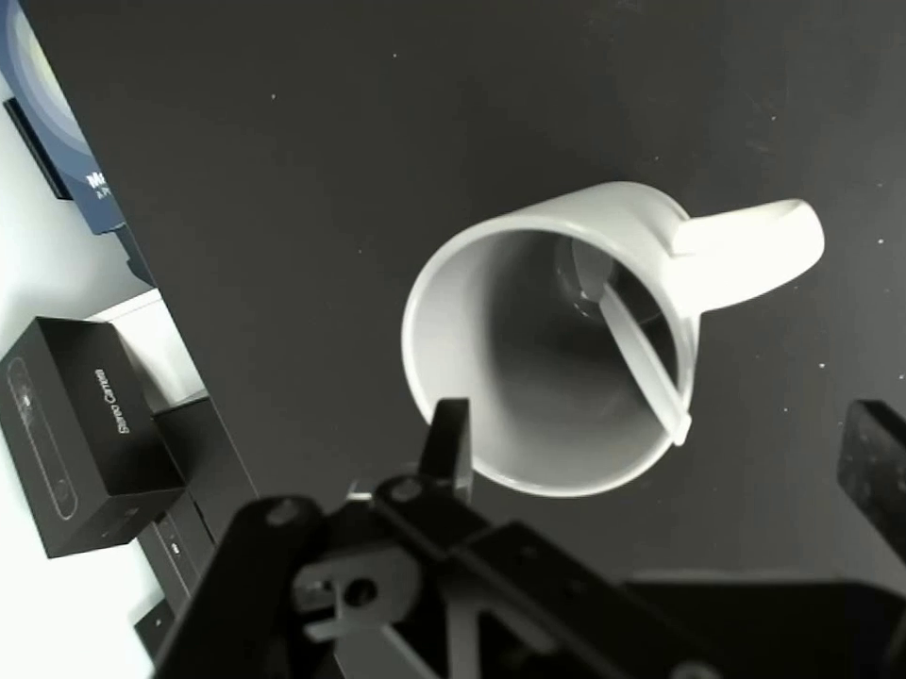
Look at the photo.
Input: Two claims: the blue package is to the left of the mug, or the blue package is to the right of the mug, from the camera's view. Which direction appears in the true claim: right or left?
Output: left
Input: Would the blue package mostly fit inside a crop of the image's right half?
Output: no
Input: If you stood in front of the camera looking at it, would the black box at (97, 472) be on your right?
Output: yes
